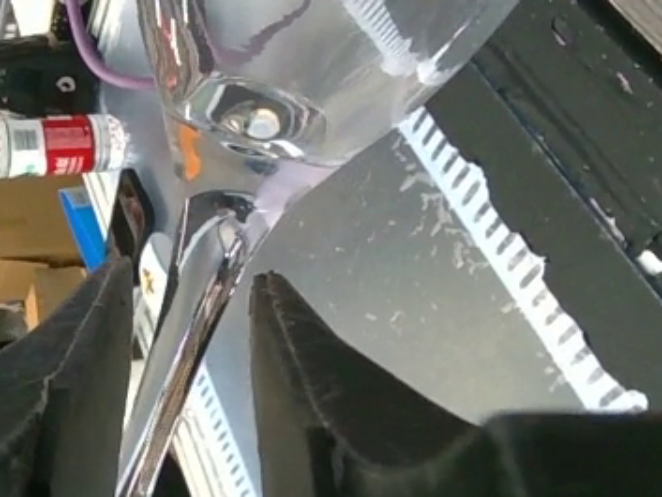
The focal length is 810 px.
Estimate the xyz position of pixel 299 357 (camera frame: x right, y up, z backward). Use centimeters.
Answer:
(-0.4, -1.3, -9.8)

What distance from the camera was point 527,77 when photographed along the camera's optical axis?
1.340ft

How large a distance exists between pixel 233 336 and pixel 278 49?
58.6cm

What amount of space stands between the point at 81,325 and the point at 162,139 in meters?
0.684

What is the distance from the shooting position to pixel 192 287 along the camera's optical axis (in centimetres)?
12.4

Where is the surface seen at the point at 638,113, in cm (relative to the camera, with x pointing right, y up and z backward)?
(12.8, 5.8, -36.5)

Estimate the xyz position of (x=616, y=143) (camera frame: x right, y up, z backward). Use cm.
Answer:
(12.2, 4.7, -37.5)

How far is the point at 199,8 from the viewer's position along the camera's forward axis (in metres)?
0.106

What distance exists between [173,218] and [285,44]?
0.671 metres

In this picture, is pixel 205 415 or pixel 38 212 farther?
pixel 38 212

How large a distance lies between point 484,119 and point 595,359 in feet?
0.424

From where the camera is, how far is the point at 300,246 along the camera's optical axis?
0.587 meters

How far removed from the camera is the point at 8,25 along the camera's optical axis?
1.204 meters

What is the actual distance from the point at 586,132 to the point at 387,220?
14.9cm

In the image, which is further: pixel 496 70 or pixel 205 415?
pixel 205 415

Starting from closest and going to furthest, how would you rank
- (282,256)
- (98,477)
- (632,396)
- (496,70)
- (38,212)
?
(98,477) < (632,396) < (496,70) < (282,256) < (38,212)

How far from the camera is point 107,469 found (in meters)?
0.107

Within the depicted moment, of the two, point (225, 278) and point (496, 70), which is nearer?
point (225, 278)

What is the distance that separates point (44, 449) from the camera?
69mm

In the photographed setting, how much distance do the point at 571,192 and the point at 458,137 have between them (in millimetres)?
77

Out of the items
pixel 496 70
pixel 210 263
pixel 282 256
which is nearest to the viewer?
pixel 210 263

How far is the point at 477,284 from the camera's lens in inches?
17.70

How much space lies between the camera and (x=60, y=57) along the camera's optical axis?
876mm
